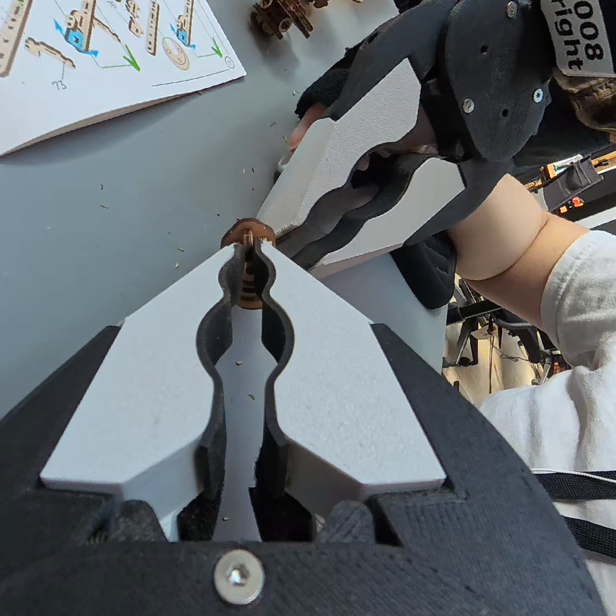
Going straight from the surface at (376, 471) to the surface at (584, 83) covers 46.6 inches.
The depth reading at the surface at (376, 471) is 2.7 inches.
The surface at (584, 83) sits 38.2 inches from the camera.
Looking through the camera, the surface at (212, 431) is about 2.8 inches away.
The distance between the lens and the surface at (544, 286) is 16.0 inches.
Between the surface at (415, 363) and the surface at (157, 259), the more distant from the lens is the surface at (157, 259).
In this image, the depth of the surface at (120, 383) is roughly 3.1 inches.
